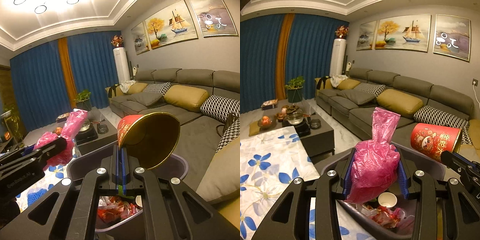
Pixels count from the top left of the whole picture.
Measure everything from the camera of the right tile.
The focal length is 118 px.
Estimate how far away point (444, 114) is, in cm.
117.5
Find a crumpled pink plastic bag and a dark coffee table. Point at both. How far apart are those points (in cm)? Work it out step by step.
Crumpled pink plastic bag: at (378, 164), depth ≈ 9.0 cm
Dark coffee table: at (316, 135), depth ≈ 82.2 cm
Gap across the image ≈ 46.8 cm
Depth gap = 82.2 − 9.0 = 73.2 cm
Straight-line distance = √(gap across the image² + depth gap²) = √(46.8² + 73.2²) = 86.9 cm
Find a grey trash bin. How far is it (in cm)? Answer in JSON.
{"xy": [432, 165], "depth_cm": 28.1}
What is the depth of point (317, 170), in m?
0.284
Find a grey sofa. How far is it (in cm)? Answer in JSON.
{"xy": [412, 86], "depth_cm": 163.1}
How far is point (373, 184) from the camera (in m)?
0.088
